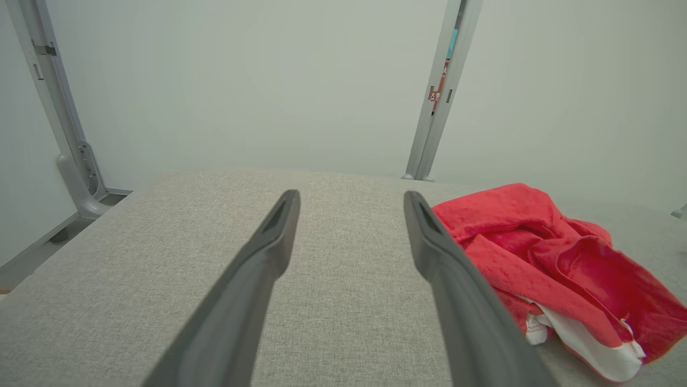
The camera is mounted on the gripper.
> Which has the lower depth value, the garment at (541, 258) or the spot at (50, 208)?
the garment at (541, 258)
